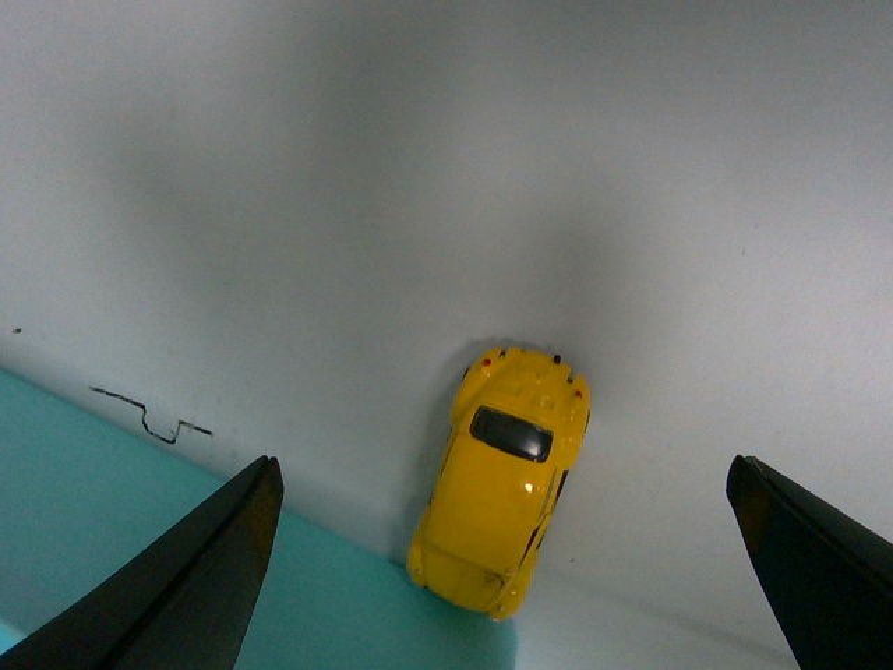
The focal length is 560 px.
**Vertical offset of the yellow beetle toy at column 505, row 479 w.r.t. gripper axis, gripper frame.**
Down by 51 mm

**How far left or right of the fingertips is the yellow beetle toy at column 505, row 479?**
Right by 9 mm

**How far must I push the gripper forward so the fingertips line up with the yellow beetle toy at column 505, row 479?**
Roughly 48 mm

